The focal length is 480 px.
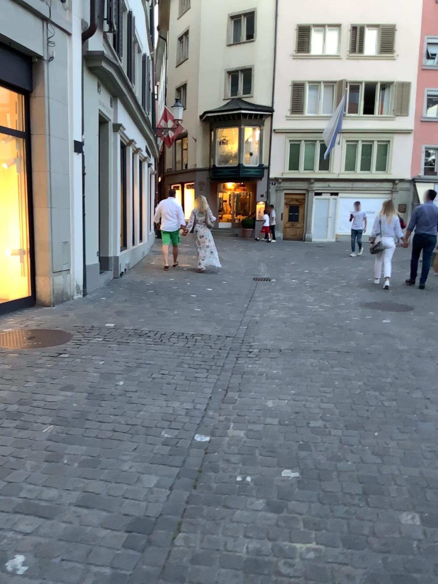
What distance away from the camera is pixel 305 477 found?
2.44 meters

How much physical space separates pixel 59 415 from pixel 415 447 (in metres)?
2.17

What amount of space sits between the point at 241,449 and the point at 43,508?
110 centimetres

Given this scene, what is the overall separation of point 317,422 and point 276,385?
2.25ft

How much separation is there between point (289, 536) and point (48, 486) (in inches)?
46.0

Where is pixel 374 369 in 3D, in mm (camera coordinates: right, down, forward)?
(1332, 717, 4117)

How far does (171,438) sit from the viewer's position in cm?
288

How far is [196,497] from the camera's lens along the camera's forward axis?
229 centimetres

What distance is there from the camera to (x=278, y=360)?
14.3ft

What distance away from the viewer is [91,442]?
2764mm

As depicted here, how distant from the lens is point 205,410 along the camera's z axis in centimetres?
329

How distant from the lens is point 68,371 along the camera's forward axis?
12.8ft

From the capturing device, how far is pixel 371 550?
1.92m

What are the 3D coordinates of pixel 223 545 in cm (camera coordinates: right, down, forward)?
(2, 105, 195)

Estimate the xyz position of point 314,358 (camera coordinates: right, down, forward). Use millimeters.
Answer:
(886, 665, 4418)

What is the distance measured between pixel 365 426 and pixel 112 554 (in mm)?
1756

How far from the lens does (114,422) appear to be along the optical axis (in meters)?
3.04
